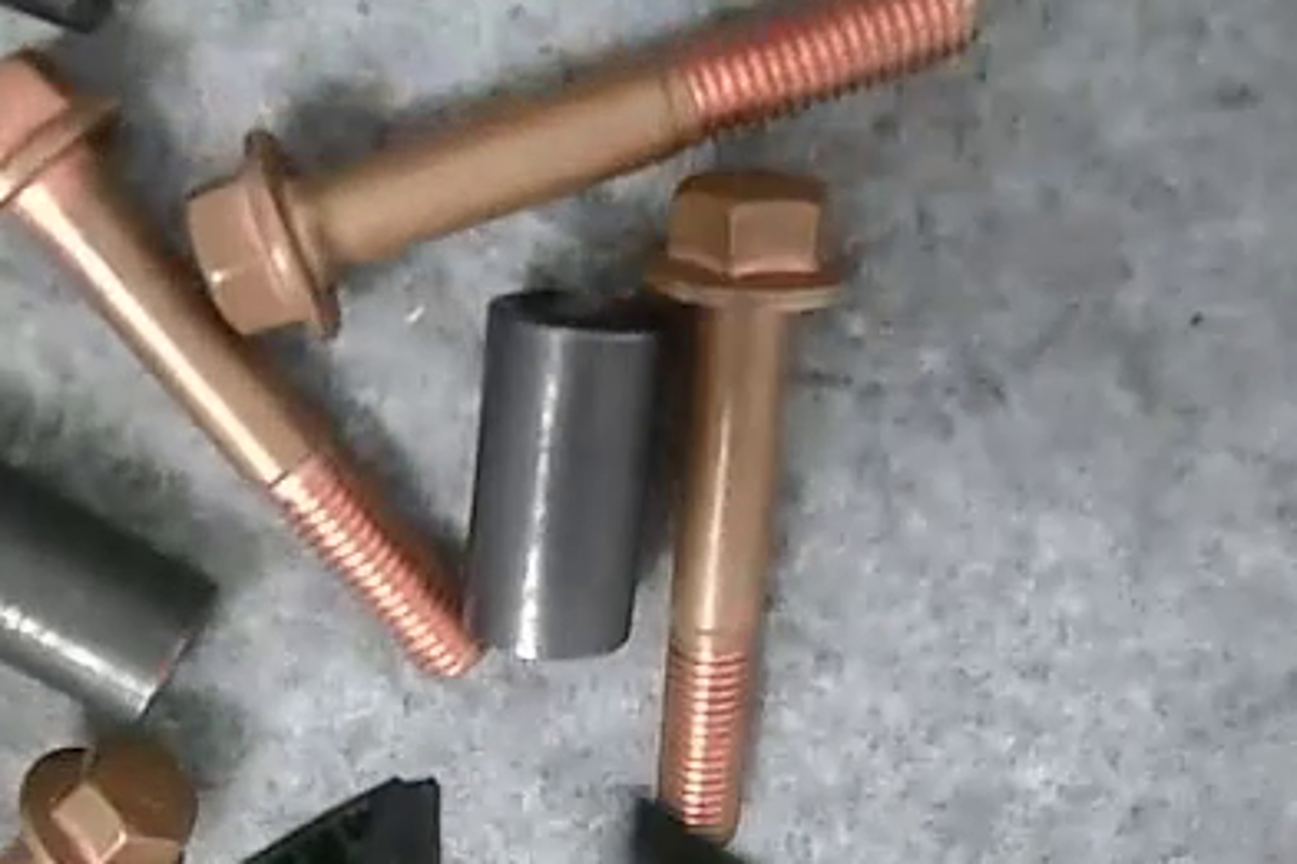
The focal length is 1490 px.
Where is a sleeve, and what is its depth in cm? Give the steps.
Pixel: (557, 471)
Endpoints: (477, 468), (645, 483)
Size in pixels = √((645 − 477)² + (483 − 468)²) = 169 px
True size ≈ 1.7 cm
Distance from the camera = focal length × true size ÷ size in pixels = 1490 × 1.7 ÷ 169 = 15.0 cm
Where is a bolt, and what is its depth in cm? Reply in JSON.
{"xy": [722, 501], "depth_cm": 15.0}
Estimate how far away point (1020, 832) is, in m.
0.18
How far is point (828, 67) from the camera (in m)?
0.14
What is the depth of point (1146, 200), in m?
0.15
